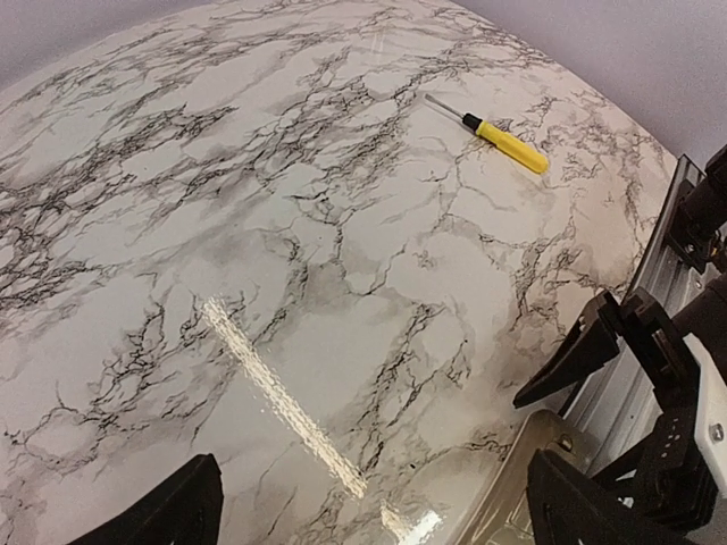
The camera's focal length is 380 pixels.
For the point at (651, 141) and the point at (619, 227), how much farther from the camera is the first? 0.140 metres.
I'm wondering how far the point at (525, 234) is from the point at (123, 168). 0.354 metres.
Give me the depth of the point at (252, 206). 0.277 metres.
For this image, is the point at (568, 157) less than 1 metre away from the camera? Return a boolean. True
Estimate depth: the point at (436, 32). 0.511 metres.
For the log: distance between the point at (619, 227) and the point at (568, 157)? 0.104 metres.
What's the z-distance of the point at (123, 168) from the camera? 0.276 metres.
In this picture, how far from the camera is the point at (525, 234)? 0.312 metres.
